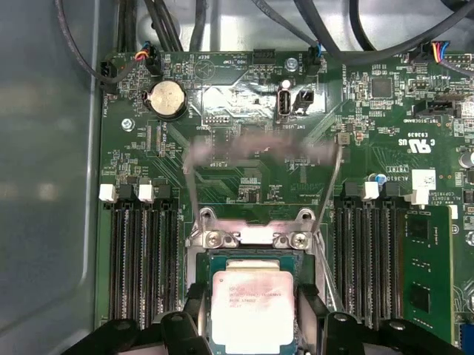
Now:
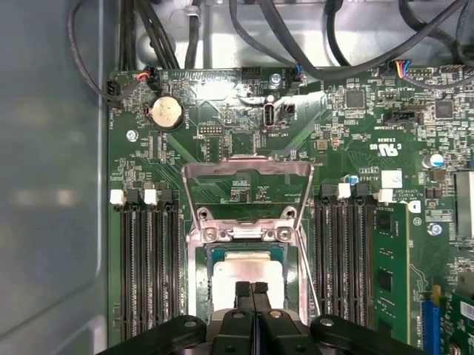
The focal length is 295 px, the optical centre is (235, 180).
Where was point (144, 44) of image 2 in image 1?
[145, 25]
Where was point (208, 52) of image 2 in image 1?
[216, 36]
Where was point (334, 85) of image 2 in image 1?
[358, 72]
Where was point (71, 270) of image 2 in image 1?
[48, 276]
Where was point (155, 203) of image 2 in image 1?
[150, 201]
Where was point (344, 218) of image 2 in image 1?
[368, 223]
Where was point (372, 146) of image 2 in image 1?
[401, 142]
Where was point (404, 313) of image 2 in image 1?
[446, 337]
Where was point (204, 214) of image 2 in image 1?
[208, 215]
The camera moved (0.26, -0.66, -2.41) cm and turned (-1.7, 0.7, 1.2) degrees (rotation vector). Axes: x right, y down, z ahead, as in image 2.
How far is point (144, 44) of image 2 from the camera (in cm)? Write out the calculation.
In image 1: (145, 25)
Lens distortion: small
With the camera's turn undone = (145, 25) rotated by (1.7, -0.7, -1.2) degrees = (136, 15)
Disparity in y = 15 − 44 = -29 px
Pixels from centre = 15 − 180 = -165 px
Depth = (focal length × move down − pixels from centre × move ahead) / disparity = (295 × (-0.66) − (-165) × (-2.41)) / (-29) = (-194.7 − 397.65) / (-29) = -592.35 / (-29) = 20.4 cm
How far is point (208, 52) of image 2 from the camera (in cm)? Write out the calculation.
In image 1: (216, 36)
Lens distortion: small
With the camera's turn undone = (216, 36) rotated by (1.7, -0.7, -1.2) degrees = (209, 25)
Disparity in y = 25 − 52 = -27 px
Pixels from centre = 25 − 180 = -155 px
Depth = (focal length × move down − pixels from centre × move ahead) / disparity = (295 × (-0.66) − (-155) × (-2.41)) / (-27) = (-194.7 − 373.55) / (-27) = -568.25 / (-27) = 21.0 cm
